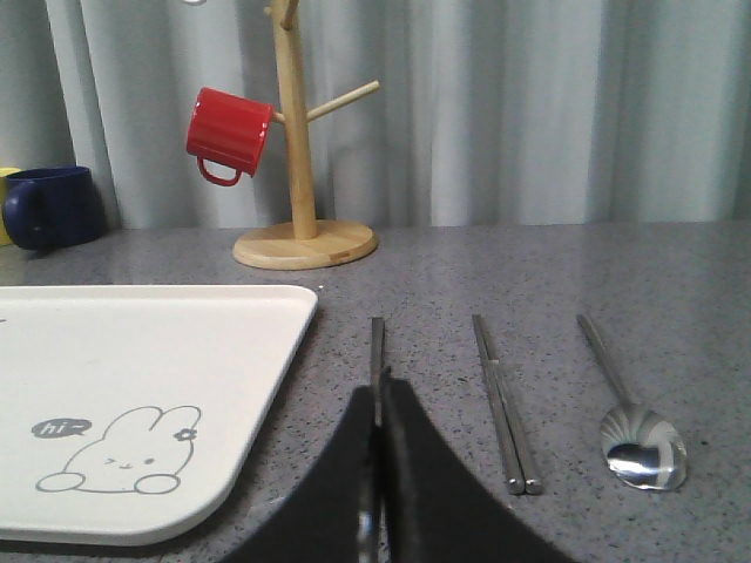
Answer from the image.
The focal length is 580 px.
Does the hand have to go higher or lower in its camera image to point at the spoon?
Down, as the camera sees it.

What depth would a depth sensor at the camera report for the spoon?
Estimated at 11.0 inches.

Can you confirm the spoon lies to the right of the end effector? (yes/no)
yes

